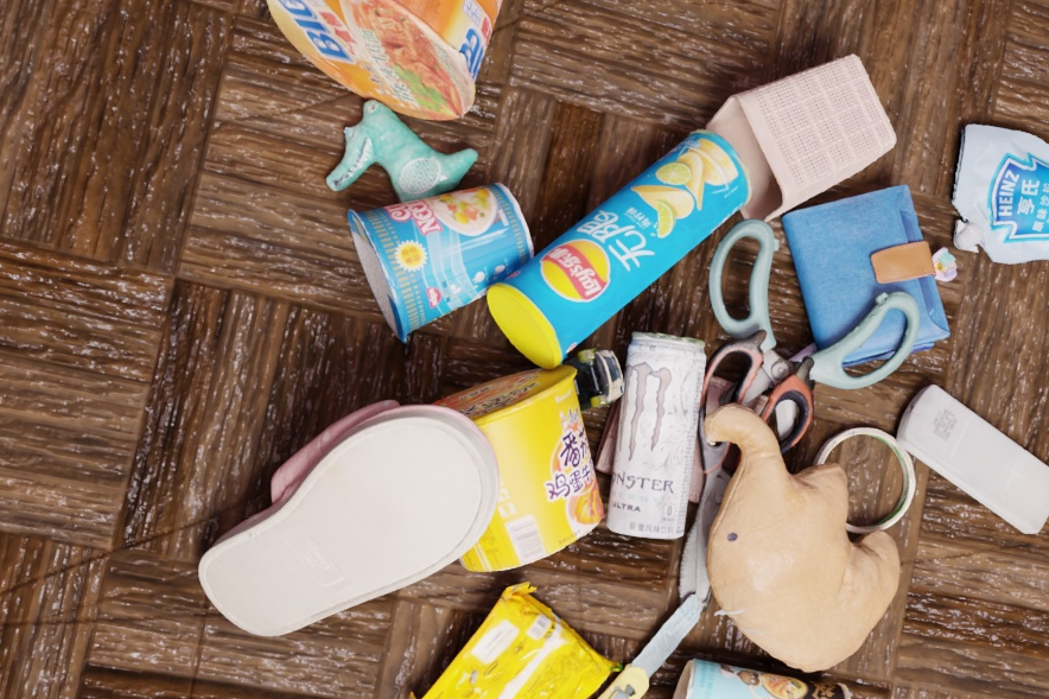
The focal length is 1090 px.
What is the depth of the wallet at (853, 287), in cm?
86.2
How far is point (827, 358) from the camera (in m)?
0.82
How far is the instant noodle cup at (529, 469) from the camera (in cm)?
76.8
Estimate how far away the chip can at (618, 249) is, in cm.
79.9
